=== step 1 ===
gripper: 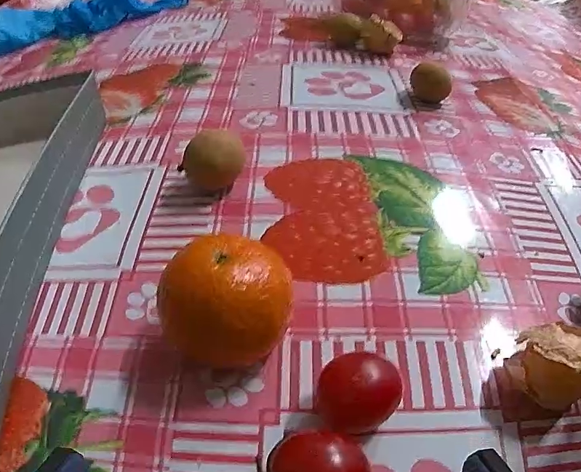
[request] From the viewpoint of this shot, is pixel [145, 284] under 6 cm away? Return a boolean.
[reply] false
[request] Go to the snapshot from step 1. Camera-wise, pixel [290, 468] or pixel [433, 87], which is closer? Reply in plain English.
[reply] Checking pixel [290, 468] against pixel [433, 87], the one with less depth is pixel [290, 468].
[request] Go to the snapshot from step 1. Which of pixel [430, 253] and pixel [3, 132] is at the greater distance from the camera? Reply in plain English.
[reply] Between pixel [3, 132] and pixel [430, 253], the one that lies farther from the camera is pixel [3, 132].
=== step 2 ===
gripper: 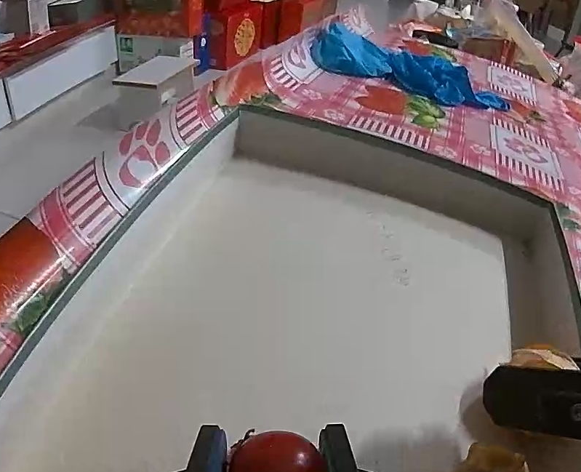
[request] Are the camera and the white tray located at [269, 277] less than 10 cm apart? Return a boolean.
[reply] false
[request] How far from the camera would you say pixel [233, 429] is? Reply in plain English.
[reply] The camera is separated from pixel [233, 429] by 15.2 cm.
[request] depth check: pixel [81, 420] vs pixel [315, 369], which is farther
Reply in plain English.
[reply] In this photo, of pixel [81, 420] and pixel [315, 369], the more distant one is pixel [315, 369].
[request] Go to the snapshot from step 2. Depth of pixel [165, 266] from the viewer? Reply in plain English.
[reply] Seen from the camera, pixel [165, 266] lies at a depth of 21.2 cm.
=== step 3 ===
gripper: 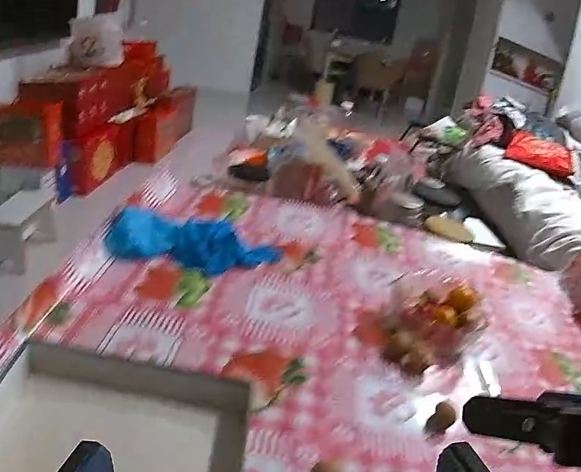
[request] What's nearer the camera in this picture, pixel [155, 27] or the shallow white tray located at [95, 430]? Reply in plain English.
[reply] Measured from the camera, the closer of pixel [155, 27] and the shallow white tray located at [95, 430] is the shallow white tray located at [95, 430].
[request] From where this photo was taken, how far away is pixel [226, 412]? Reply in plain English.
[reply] Pixel [226, 412] appears at a camera distance of 35.7 cm.
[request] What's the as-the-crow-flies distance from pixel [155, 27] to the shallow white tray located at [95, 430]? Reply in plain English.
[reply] Measured point to point, pixel [155, 27] and the shallow white tray located at [95, 430] are 470.6 cm apart.
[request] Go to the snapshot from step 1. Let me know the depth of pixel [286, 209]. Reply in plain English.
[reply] The scene depth at pixel [286, 209] is 18.1 cm.
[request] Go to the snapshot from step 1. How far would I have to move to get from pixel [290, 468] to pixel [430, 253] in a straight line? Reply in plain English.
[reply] The real-world distance between pixel [290, 468] and pixel [430, 253] is approximately 10.2 cm.
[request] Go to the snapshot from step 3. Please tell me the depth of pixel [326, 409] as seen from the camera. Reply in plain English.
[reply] Pixel [326, 409] has a depth from the camera of 38.6 cm.
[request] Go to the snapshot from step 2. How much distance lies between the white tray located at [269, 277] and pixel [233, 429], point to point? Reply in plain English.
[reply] The straight-line distance between the white tray located at [269, 277] and pixel [233, 429] is 8.1 cm.
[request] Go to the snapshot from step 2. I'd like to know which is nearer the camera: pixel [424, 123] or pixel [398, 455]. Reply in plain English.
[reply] The nearer to the camera, of pixel [424, 123] and pixel [398, 455], is pixel [398, 455].
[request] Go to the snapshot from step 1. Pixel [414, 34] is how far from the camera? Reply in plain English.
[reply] Pixel [414, 34] appears at a camera distance of 33.2 cm.
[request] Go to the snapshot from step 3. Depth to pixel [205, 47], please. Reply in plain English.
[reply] The range from the camera to pixel [205, 47] is 434.9 cm.
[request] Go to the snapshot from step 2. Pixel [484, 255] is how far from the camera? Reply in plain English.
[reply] Looking through the camera, pixel [484, 255] is about 24.9 cm away.
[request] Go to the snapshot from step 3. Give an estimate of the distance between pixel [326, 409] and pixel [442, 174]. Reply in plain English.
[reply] Taking depth into account, pixel [326, 409] and pixel [442, 174] are 245.8 cm apart.
